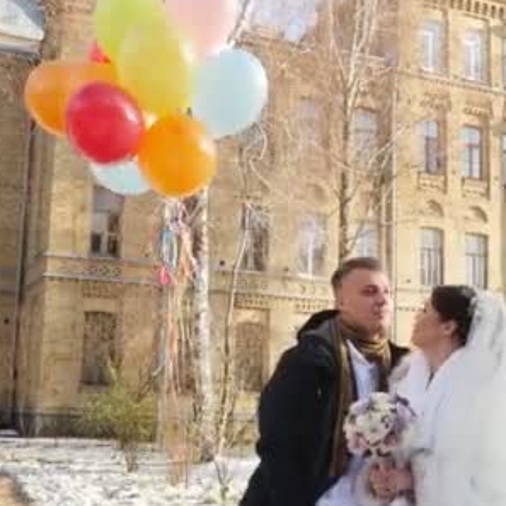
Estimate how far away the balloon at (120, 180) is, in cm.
548.4
